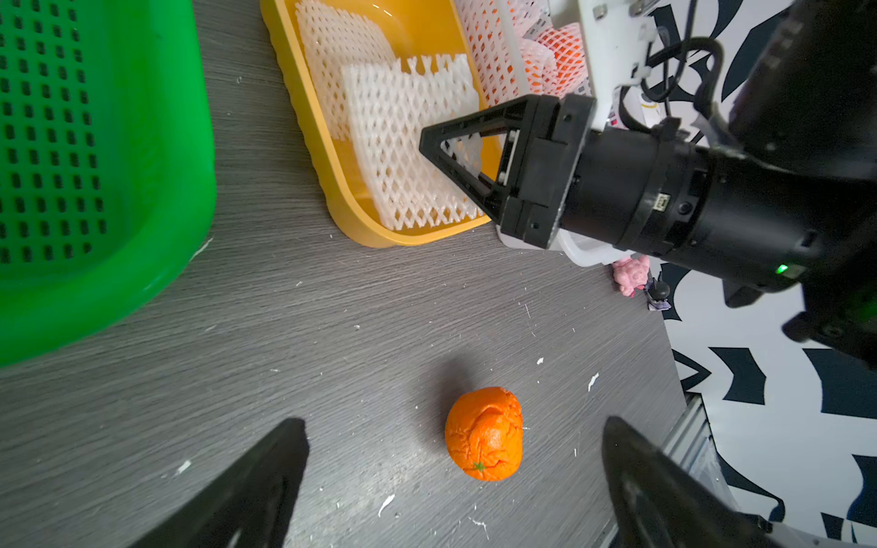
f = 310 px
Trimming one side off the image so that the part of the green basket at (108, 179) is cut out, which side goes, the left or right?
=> Left
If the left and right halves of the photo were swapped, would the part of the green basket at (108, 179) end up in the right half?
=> Yes
